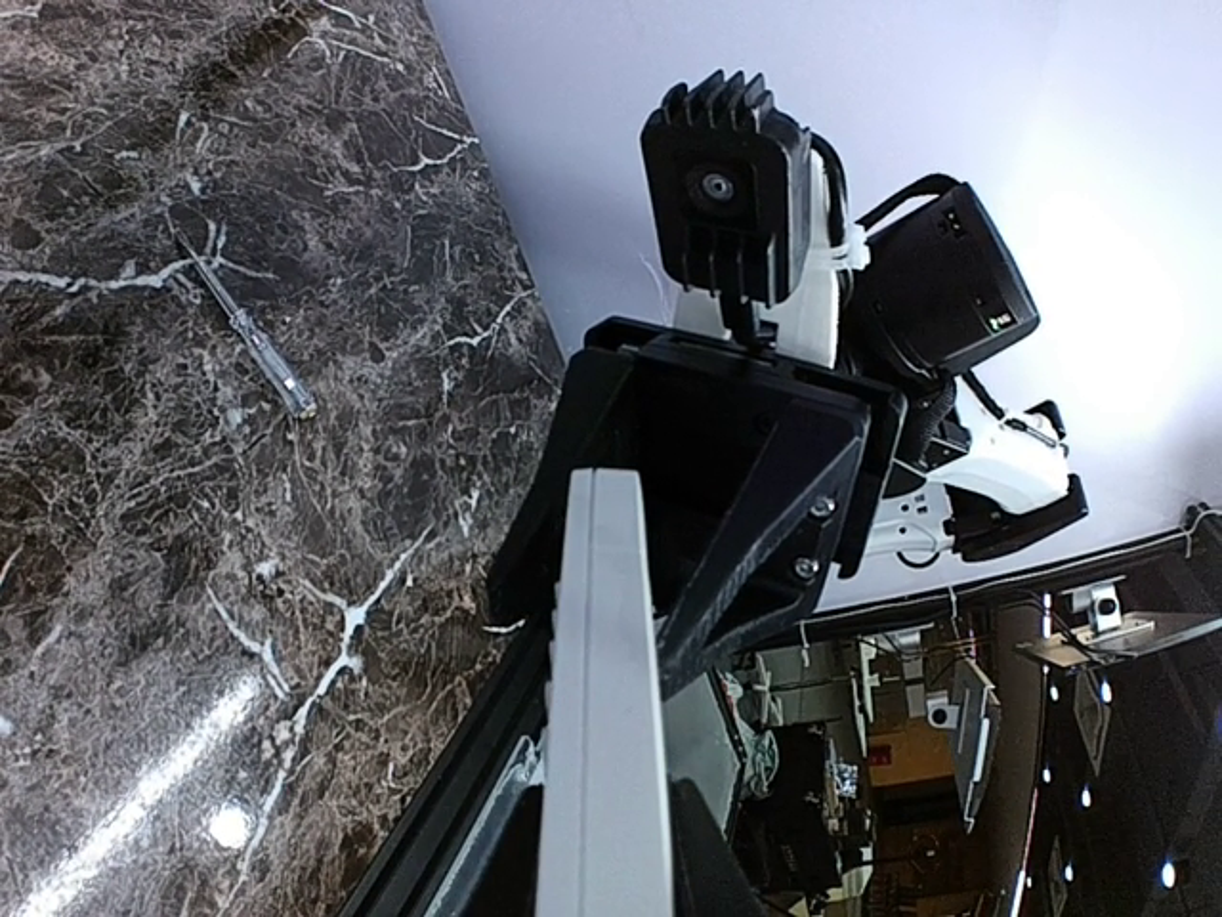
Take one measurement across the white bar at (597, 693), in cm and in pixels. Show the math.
Actual size ≈ 1.5 cm
Opposite edges: (550, 693), (659, 693)
Apparent size = 659 - 550 = 109 px
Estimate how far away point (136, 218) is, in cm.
26.2
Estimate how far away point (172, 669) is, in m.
0.24
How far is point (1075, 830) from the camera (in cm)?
370.4
